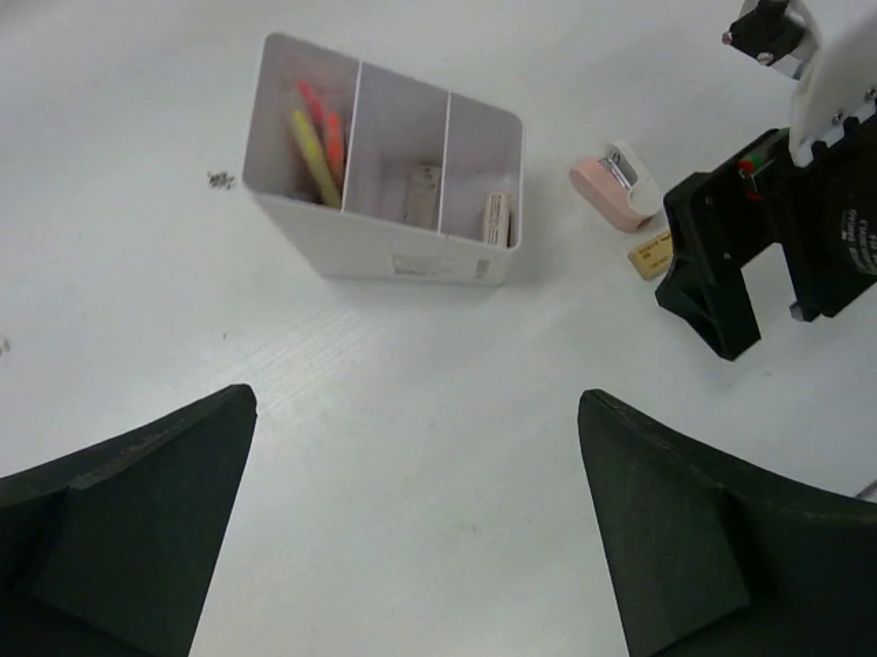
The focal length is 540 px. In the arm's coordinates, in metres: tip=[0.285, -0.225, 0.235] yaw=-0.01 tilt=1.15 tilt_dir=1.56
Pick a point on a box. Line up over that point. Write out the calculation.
Box: pixel (406, 123)
Where the gripper would land: (424, 447)
Offset right in the picture ~ -0.014 m
Offset up in the picture ~ 0.203 m
Picture right, in the arm's axes = (cos(yaw), sin(yaw)) = (cos(-0.01), sin(-0.01)) = (1.000, -0.010)
Picture up, in the arm's axes = (-sin(yaw), cos(yaw)) = (0.010, 1.000)
Move = offset right * picture right + offset up * picture up = -0.014 * (1.000, -0.010) + 0.203 * (0.010, 1.000) = (-0.012, 0.203) m
New position = tip + move = (0.285, -0.225) + (-0.012, 0.203) = (0.273, -0.022) m
Distance to move = sqrt((-0.012)**2 + 0.203**2) = 0.203 m
Already lined up (within 0.02 m)? 0.203 >= 0.02, so no
